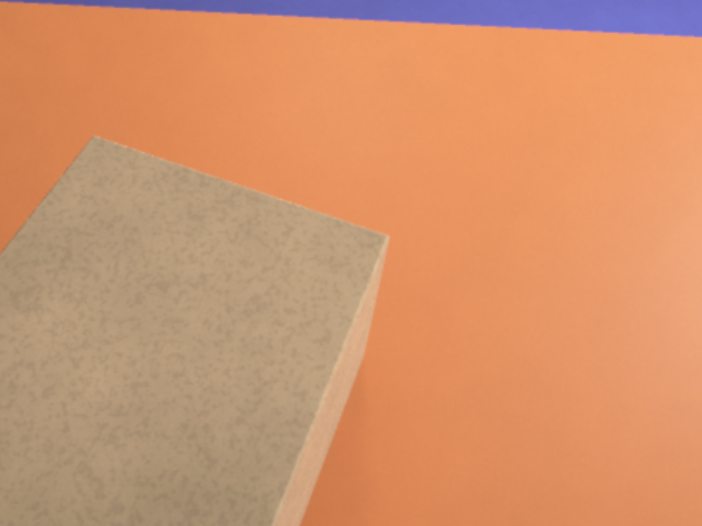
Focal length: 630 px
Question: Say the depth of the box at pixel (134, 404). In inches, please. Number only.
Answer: 5.9

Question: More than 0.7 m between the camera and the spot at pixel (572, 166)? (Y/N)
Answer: N

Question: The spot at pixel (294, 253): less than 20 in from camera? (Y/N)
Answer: Y

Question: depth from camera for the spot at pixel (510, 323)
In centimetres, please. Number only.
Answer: 27.1

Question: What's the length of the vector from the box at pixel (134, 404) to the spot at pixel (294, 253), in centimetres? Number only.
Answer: 5.6

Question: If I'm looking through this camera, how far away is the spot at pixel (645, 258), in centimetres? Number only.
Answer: 29.3

